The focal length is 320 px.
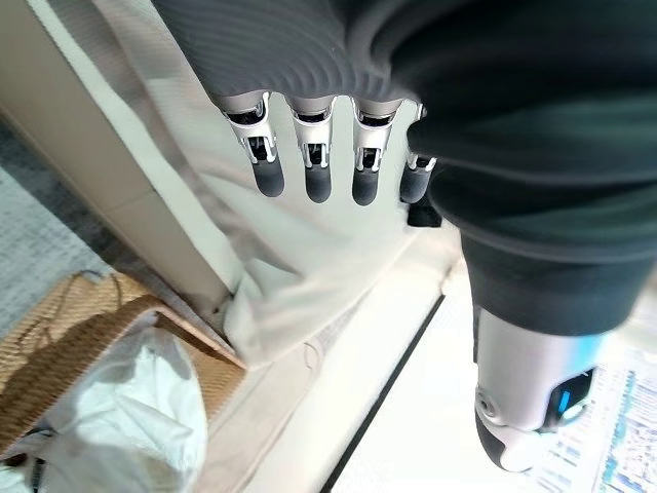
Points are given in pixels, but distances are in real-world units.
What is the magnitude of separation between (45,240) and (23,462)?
0.305m

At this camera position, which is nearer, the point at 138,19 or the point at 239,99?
the point at 239,99

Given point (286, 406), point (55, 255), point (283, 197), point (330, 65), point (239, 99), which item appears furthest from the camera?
point (286, 406)

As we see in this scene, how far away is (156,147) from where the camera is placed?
1.105 feet

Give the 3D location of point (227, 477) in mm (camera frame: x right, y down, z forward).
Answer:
(-358, 709, 1063)

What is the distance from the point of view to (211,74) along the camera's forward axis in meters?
0.082

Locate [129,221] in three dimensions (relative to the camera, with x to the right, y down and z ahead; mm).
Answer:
(-232, -47, 363)

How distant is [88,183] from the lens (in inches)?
12.76

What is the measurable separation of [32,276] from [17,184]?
0.443 feet

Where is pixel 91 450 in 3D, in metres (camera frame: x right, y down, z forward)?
(-0.336, 0.259, 0.440)

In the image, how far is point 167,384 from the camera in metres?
0.497

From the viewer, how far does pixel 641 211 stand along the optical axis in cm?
4.4

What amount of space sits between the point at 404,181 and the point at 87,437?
1.793 ft

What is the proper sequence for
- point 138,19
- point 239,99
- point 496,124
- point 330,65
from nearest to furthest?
point 496,124
point 330,65
point 239,99
point 138,19

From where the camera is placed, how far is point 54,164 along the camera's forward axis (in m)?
0.310

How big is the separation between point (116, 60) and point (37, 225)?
1.075 feet

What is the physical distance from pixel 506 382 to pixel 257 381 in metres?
1.042

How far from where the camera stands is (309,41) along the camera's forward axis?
0.063m

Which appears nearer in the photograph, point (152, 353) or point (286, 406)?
point (152, 353)

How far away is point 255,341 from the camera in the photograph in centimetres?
57.7

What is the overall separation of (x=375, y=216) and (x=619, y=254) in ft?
1.192

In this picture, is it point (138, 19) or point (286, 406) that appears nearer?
point (138, 19)

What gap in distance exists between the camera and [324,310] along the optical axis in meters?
0.521
